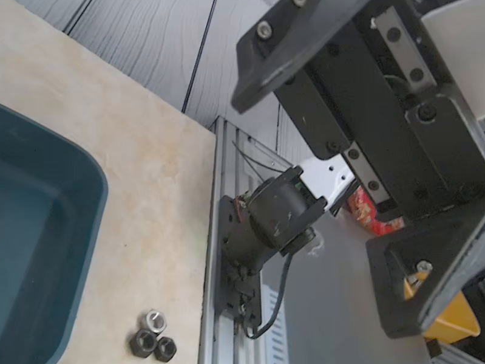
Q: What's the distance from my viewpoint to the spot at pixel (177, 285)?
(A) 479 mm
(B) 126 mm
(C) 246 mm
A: A
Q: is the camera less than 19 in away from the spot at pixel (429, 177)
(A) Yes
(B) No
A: A
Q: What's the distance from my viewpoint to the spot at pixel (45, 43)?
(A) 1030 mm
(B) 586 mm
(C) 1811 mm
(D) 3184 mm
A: B
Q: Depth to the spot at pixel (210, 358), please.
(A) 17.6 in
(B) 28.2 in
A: A
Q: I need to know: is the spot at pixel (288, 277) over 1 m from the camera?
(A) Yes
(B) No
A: B
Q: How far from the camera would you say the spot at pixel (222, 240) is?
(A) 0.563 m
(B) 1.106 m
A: A
